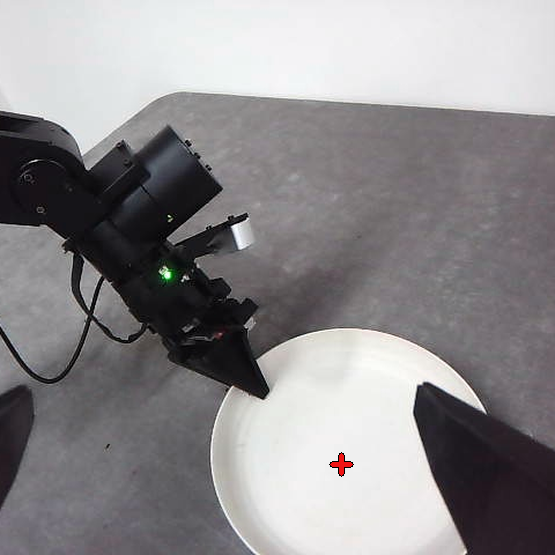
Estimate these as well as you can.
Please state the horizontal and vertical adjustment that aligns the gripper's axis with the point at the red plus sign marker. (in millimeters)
right: 92mm and down: 213mm
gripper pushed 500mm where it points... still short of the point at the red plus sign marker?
no
